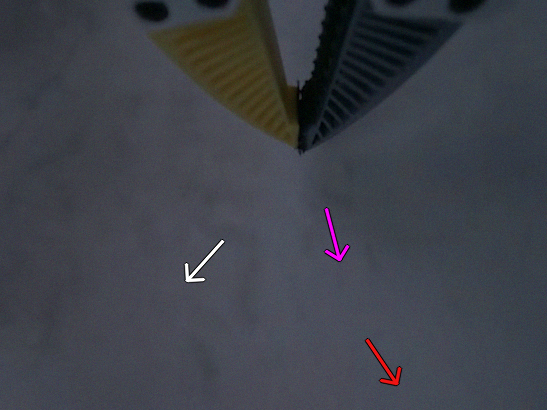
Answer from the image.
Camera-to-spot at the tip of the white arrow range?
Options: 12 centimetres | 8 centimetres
12 centimetres
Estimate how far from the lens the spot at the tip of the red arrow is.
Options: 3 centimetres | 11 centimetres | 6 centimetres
11 centimetres
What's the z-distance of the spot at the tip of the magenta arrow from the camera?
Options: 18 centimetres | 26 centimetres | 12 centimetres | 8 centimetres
12 centimetres
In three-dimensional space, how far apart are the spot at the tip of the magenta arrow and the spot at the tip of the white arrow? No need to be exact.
5 centimetres
